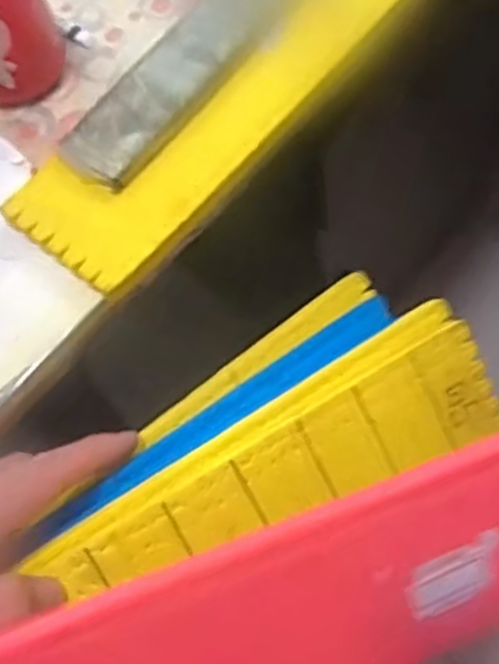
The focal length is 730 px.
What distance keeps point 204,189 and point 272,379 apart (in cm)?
10.2

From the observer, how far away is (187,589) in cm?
25.6

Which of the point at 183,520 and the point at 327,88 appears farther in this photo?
the point at 327,88

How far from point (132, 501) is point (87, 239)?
0.412 feet

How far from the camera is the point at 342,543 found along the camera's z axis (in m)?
0.267

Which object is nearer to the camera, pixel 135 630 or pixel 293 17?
pixel 135 630

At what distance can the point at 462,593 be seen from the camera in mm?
282

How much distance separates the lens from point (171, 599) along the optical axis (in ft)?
0.840

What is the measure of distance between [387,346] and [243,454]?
9.6 centimetres

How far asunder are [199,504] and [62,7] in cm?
29.7

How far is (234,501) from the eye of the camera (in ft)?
1.081

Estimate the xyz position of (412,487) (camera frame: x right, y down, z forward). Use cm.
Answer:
(6.2, 5.9, 26.9)

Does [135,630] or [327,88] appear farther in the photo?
[327,88]

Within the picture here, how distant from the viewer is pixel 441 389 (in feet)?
1.208

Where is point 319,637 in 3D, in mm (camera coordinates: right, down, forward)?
(27, 117, 272)

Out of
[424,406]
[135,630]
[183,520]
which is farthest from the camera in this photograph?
[424,406]

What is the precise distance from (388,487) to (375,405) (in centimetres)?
9.2

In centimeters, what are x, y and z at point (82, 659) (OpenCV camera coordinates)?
(-5.7, 11.5, 25.6)

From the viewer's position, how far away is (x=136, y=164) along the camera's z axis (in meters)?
0.366

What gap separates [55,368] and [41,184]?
9.2 centimetres

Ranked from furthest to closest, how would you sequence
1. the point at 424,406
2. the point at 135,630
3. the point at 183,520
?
the point at 424,406
the point at 183,520
the point at 135,630

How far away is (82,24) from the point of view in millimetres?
426

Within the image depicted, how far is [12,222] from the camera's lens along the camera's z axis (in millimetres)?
372
